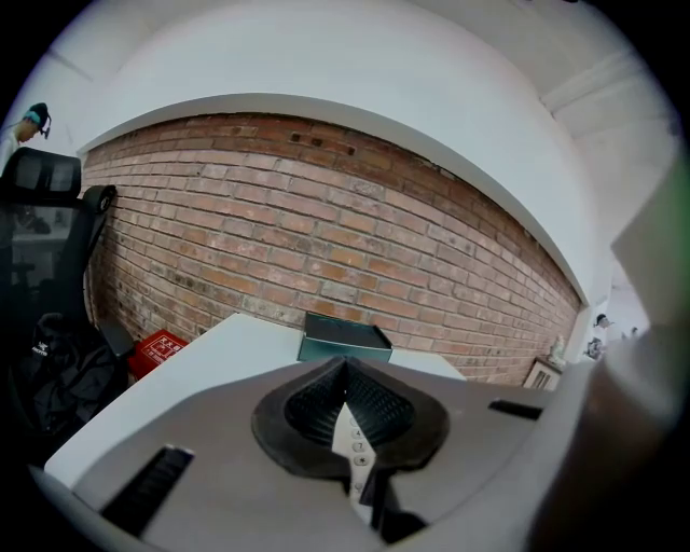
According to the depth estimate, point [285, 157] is 456 millimetres from the camera.
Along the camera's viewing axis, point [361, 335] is 458 millimetres out.
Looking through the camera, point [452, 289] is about 567 millimetres away.
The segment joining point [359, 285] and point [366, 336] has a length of 166 millimetres.
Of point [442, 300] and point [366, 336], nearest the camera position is point [366, 336].
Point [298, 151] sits 457 millimetres from the camera.
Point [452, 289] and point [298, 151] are 752 millimetres apart.
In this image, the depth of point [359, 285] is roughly 529 millimetres.
